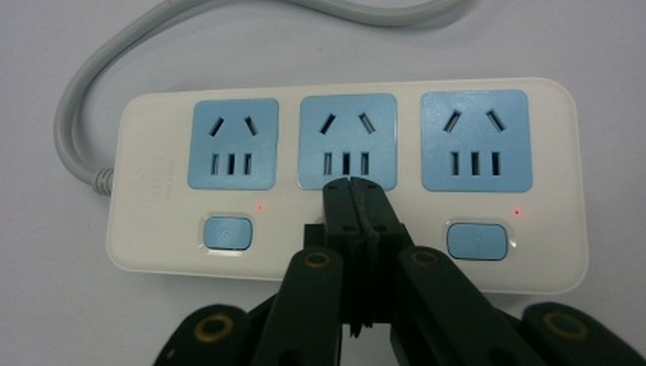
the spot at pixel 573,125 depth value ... 0.104 m.
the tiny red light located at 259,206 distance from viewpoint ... 0.116 m.
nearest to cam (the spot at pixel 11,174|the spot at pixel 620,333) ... The spot at pixel 620,333.
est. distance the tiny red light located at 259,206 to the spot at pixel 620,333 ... 0.138 m.
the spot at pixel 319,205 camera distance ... 0.113 m.
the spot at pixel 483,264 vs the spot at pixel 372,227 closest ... The spot at pixel 372,227.
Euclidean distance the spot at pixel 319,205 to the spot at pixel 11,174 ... 0.172 m.
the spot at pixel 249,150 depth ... 0.120 m.
